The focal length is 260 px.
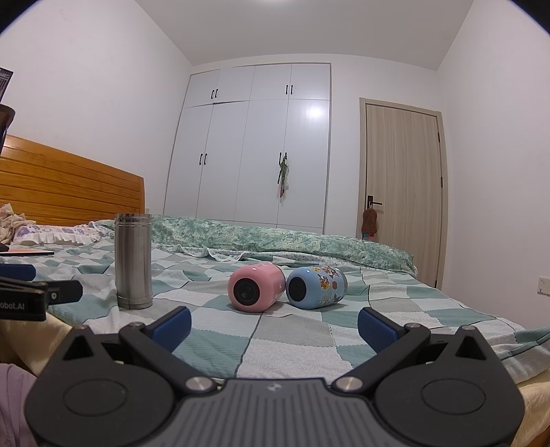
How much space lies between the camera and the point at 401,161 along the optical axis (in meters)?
2.125

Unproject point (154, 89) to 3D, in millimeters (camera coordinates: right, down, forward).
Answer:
(-1250, -1617, 2029)

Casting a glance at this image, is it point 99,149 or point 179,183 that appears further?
point 179,183

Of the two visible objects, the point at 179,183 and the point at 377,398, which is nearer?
the point at 377,398

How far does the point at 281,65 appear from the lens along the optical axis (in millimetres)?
2337

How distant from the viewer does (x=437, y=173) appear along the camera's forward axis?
6.736 ft

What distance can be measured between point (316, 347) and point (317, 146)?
2.301 meters

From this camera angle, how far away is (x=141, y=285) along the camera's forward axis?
1.132 feet

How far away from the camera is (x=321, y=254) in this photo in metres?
1.094

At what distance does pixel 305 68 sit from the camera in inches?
90.16

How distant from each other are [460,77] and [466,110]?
37.9 centimetres

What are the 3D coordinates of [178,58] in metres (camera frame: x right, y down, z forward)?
(-1.156, -2.232, 2.233)

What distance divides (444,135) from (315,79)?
148.0 cm

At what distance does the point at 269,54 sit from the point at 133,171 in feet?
6.592

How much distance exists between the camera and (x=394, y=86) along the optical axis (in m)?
2.109

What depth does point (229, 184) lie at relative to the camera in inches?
96.08

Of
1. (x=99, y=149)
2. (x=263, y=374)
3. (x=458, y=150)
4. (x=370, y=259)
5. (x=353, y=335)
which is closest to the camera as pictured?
(x=263, y=374)

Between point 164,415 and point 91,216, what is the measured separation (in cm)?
198.3

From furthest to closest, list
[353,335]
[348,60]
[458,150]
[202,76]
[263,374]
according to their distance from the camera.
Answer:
1. [202,76]
2. [348,60]
3. [458,150]
4. [353,335]
5. [263,374]

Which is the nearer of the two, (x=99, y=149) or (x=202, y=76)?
(x=99, y=149)

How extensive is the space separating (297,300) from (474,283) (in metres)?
1.847

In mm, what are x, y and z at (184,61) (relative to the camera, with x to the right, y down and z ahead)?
(-1127, -2254, 2342)

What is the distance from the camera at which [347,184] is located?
7.310 feet
